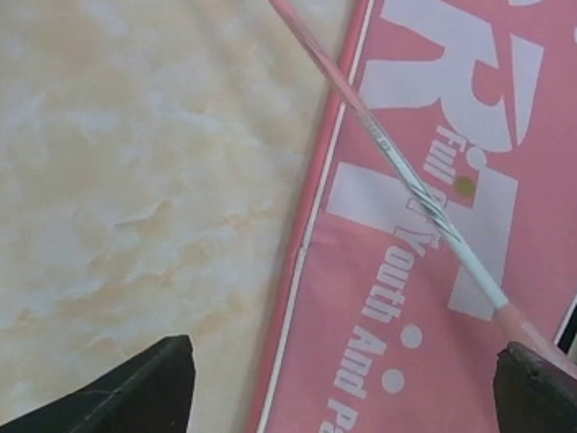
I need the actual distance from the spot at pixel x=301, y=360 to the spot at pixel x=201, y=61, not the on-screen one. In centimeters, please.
approximately 16.1 centimeters
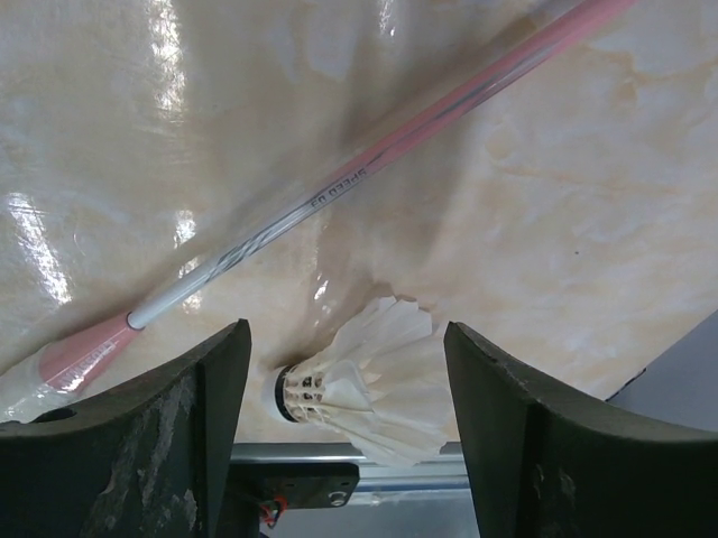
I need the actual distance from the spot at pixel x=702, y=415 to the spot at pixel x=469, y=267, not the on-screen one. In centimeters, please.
approximately 23.4 centimeters
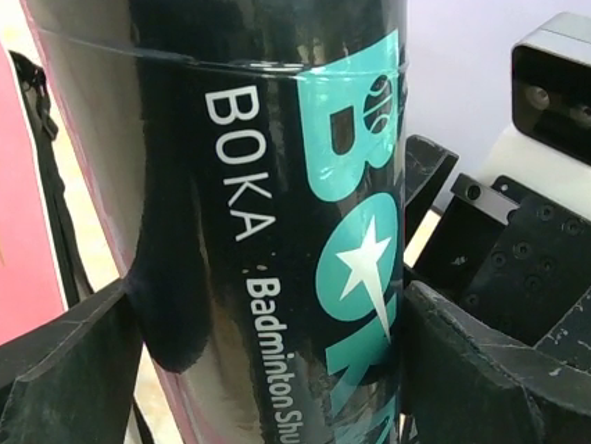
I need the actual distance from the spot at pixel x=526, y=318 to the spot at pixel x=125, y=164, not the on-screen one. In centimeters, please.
approximately 15.2 centimeters
